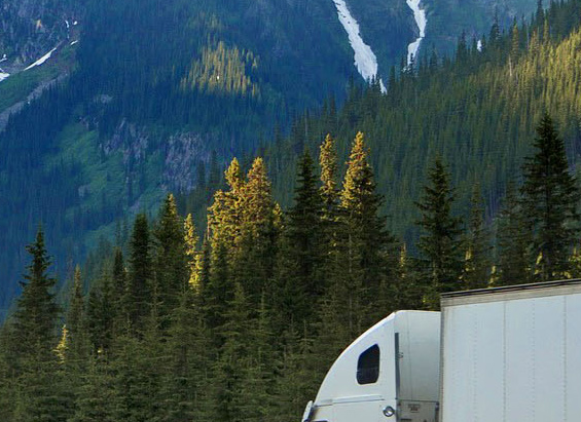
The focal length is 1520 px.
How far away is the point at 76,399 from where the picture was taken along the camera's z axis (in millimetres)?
79801

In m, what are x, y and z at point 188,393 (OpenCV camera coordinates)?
(-5.20, 9.36, 78.08)

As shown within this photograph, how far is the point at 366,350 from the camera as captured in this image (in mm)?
23739

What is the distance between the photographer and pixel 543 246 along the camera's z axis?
78.7 metres

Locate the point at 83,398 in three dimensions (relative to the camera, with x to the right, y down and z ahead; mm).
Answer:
(-10434, 9510, 77280)

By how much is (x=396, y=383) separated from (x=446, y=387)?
140 cm

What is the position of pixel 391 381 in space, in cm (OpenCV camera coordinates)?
(152, 258, 2301)

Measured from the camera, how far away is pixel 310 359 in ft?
234

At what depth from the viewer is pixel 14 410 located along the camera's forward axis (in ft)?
263

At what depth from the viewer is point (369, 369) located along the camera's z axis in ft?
77.4

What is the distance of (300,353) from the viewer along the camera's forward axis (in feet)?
255

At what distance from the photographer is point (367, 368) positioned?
23646 millimetres

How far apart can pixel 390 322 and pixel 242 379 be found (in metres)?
51.9

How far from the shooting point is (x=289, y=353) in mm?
74937
